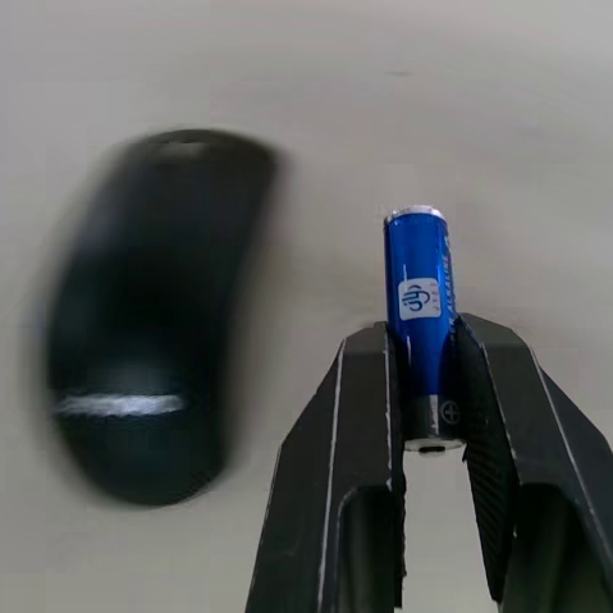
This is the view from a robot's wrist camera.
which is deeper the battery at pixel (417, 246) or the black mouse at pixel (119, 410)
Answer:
Looks like the black mouse.
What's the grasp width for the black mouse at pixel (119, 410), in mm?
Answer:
Around 51 millimeters, I'd say.
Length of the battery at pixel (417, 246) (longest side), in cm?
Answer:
I'd guess 4.7 centimeters.
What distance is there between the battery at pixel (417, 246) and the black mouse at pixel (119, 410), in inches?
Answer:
roughly 3.6 inches
